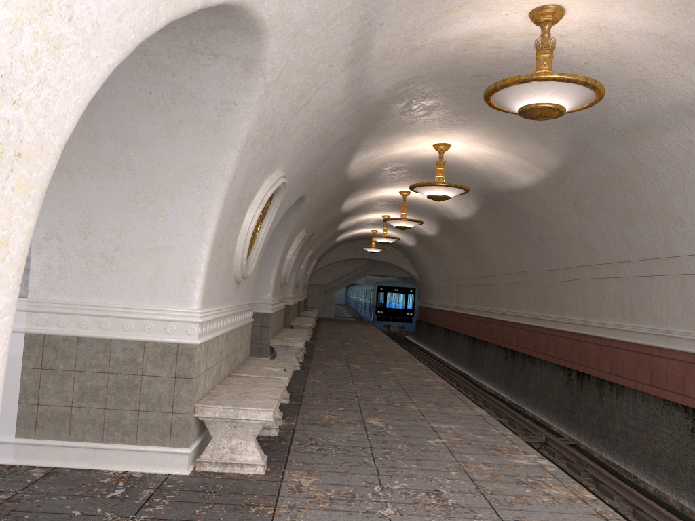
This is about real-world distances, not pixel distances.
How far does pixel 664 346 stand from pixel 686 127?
3.26m

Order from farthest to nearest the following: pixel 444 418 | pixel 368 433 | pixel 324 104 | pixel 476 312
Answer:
pixel 476 312 > pixel 444 418 > pixel 368 433 > pixel 324 104

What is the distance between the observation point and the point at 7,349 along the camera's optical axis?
1846 millimetres

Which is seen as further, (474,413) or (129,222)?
(474,413)

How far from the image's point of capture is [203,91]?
12.9 ft

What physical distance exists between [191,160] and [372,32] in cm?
175

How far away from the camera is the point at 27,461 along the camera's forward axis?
14.7 feet

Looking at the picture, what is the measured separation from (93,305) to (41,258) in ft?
1.75

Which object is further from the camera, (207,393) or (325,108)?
(325,108)

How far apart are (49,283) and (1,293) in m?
3.06

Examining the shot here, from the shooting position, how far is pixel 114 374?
453cm

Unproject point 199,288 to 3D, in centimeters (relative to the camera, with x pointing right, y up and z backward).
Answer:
(-113, -22, -460)

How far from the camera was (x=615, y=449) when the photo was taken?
953 centimetres

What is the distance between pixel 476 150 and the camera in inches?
400

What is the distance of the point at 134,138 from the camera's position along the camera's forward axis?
4.26 metres

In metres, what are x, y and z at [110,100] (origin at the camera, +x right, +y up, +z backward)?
(-1.58, 1.07, -4.03)

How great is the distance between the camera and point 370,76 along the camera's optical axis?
5843mm

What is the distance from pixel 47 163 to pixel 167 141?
2.48m

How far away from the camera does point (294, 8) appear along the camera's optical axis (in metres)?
3.40

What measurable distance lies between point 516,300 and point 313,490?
1115 centimetres

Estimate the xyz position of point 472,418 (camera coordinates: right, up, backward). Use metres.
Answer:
(1.52, -1.93, -7.34)

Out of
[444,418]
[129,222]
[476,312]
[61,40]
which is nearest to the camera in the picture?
[61,40]

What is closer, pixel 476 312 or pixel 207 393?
pixel 207 393
